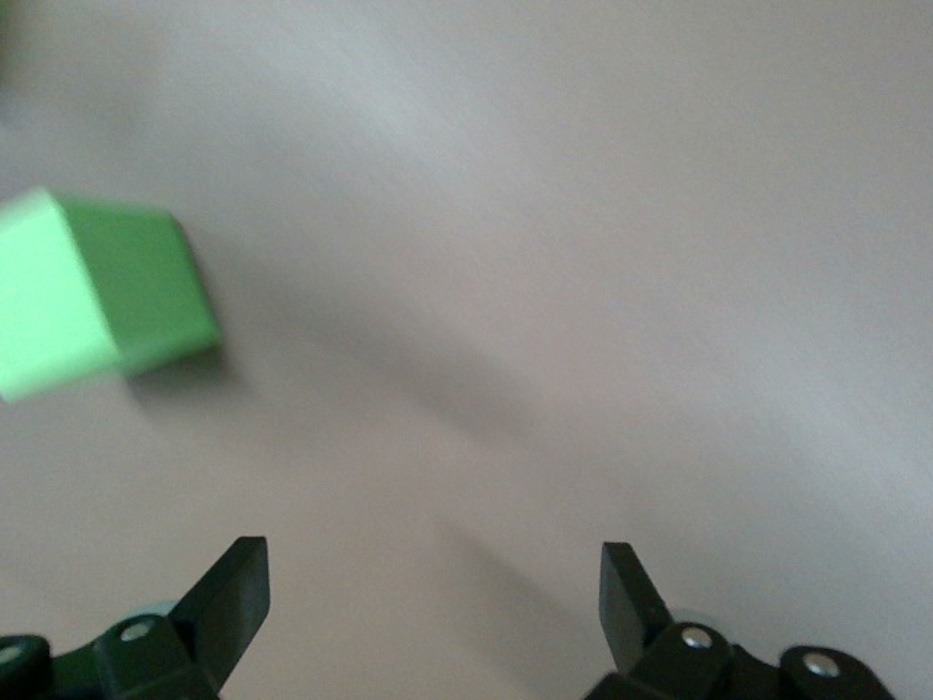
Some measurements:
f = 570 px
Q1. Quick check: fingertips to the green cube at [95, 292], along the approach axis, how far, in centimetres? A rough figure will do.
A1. 4

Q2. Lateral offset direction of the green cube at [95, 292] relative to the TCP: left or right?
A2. left

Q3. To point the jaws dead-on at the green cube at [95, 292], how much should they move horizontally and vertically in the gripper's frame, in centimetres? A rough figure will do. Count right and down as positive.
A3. -12, -8

